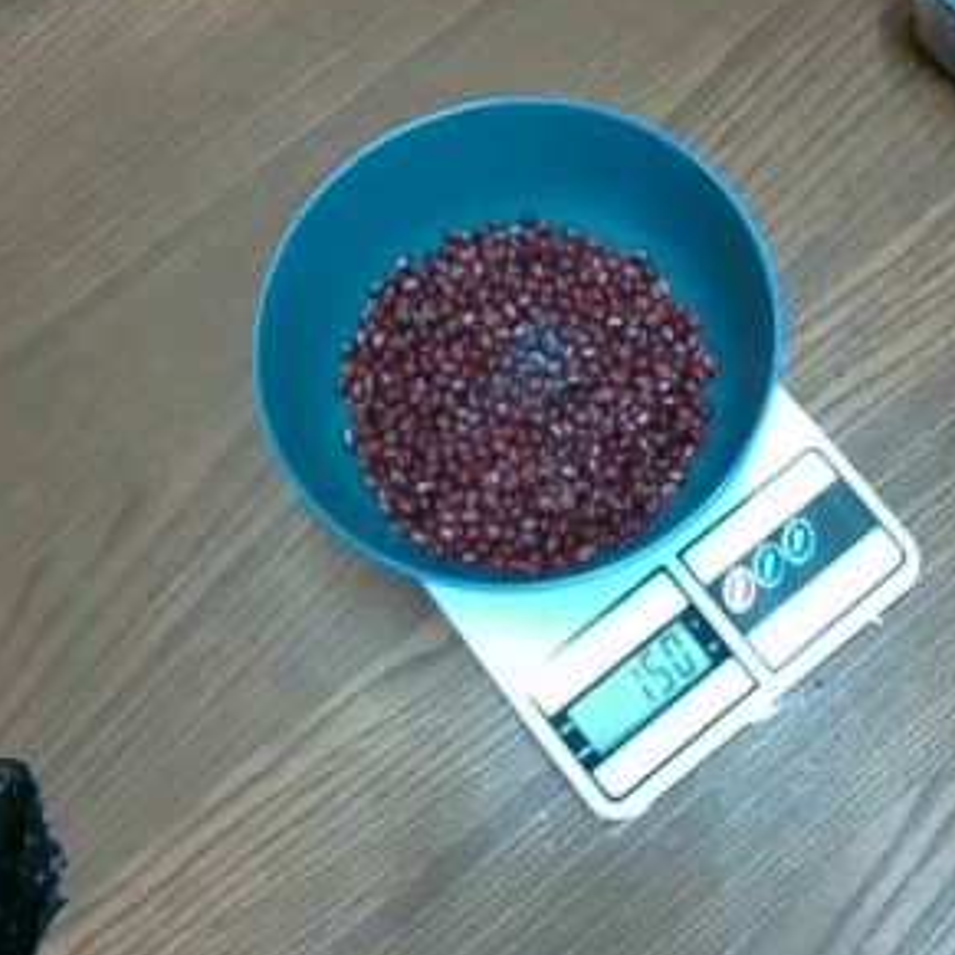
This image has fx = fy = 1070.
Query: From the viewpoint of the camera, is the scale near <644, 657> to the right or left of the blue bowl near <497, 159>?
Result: Right.
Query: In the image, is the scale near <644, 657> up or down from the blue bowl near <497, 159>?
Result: Down.
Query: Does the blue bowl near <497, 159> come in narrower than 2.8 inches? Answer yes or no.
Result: No.
